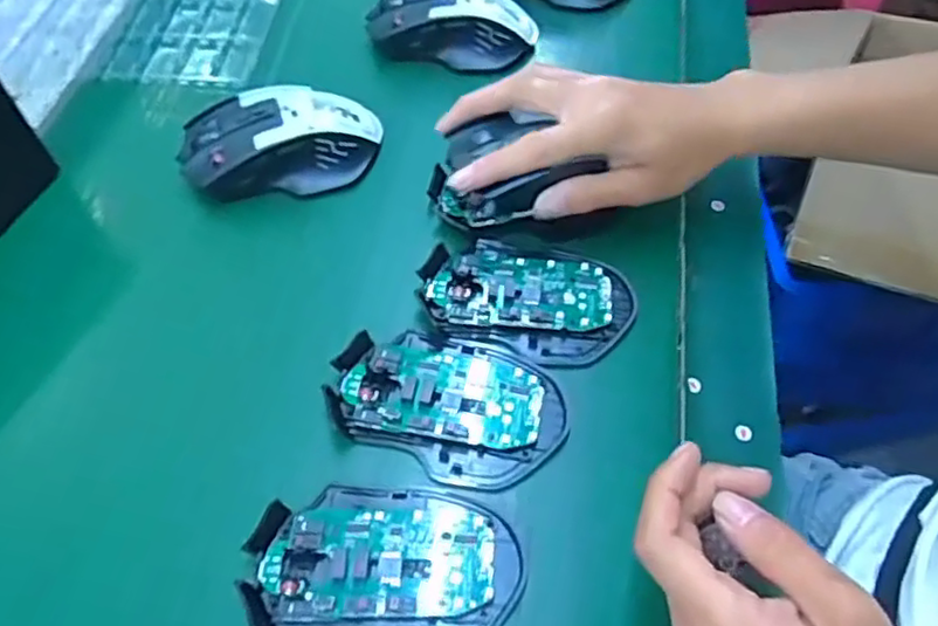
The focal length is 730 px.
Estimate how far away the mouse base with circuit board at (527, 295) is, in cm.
40.5
